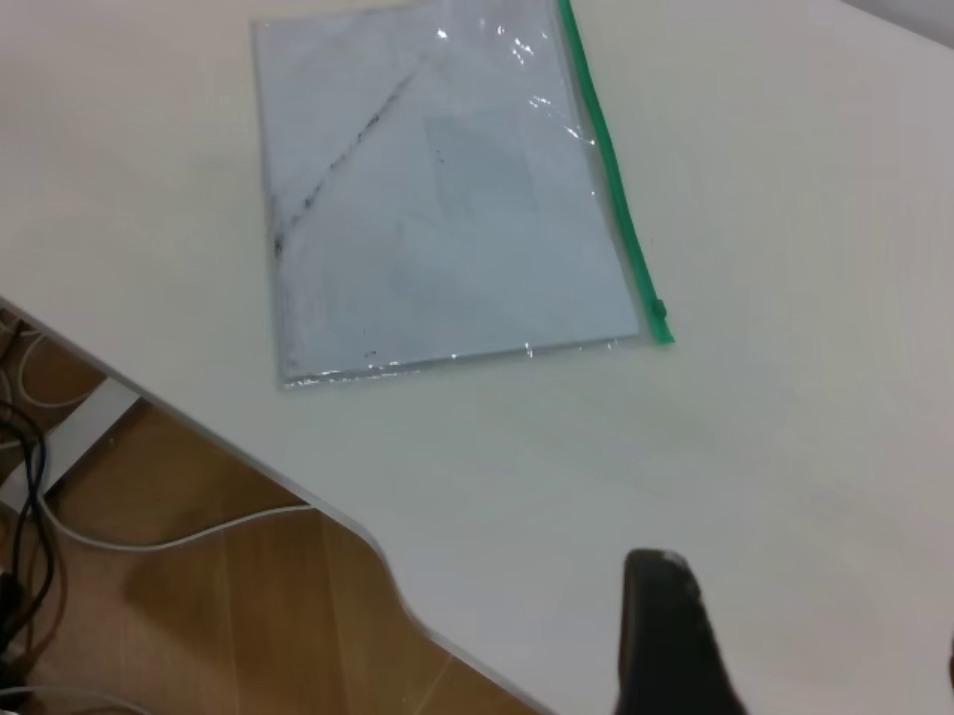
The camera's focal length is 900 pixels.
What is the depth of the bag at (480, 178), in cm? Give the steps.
Physical span ≈ 23.6 cm
Edges: (266, 205), (614, 162)
Span in the image = √((614 − 266)² + (205 − 162)²) = 351 px
Depth = focal length × physical span ÷ span in the image = 900 × 23.6 ÷ 351 = 60.5 cm
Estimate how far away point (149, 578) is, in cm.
131.0
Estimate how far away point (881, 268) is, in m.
0.588
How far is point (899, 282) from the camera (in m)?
0.583
